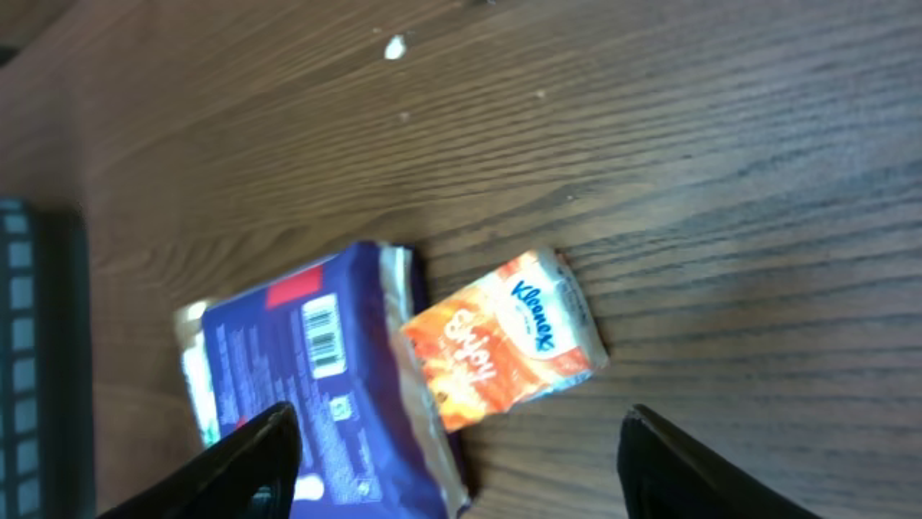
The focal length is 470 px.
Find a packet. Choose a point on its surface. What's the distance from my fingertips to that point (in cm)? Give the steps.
Where the fingertips would meet: at (455, 429), depth ~ 9.5 cm
Packet: at (507, 343), depth ~ 18.7 cm
Ahead = object depth - fingertip depth = 18.7 - 9.5 = 9.2 cm
Right of the fingertips ~ 2.1 cm
Down from the fingertips ~ 0.0 cm
Total distance = sqrt(ahead**2 + right**2 + down**2) = sqrt(9.2**2 + 2.1**2 + 0.0**2) = 9.4 cm
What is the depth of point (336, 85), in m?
0.270
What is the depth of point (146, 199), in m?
0.392
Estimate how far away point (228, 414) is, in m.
0.236
